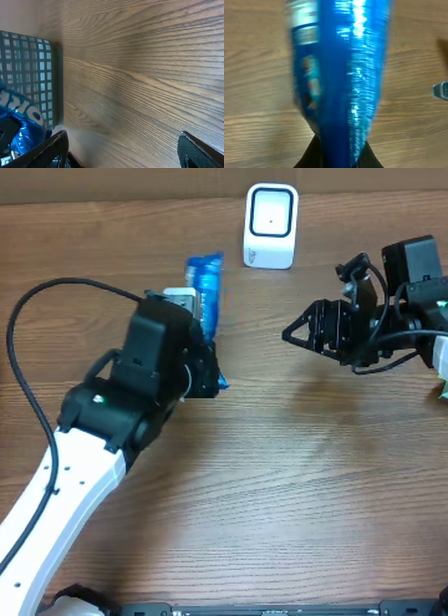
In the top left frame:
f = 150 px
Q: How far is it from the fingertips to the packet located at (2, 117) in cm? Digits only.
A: 14.1
